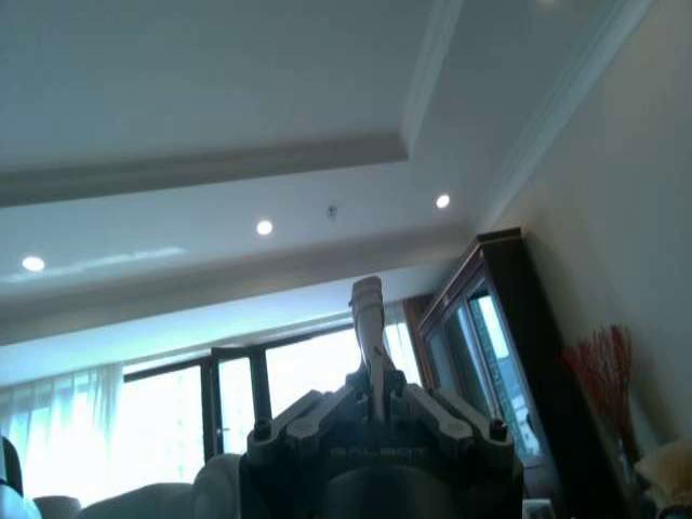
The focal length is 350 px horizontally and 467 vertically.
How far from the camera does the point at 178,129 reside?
1.995 metres

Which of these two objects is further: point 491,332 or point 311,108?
point 491,332

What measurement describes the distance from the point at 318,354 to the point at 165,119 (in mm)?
2826

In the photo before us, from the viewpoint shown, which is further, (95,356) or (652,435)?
(95,356)

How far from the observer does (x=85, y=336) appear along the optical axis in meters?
2.756

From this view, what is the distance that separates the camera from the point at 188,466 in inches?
136.55

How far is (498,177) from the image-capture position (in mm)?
3093

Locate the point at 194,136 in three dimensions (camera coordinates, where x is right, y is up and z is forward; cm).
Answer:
(-91.3, 56.6, 205.9)

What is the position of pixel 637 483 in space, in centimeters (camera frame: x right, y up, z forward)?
(162.3, -92.5, 195.9)

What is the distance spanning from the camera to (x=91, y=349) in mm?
2968

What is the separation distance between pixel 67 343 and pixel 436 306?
3289 mm

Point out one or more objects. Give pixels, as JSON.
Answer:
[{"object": "trash", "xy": [368, 308]}]

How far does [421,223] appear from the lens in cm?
338.0

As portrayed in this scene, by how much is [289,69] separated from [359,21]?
0.419 metres

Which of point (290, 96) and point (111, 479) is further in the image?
point (111, 479)

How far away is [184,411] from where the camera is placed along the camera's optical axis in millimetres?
3641

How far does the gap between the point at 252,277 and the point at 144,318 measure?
87.4cm

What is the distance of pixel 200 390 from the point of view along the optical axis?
12.282 ft
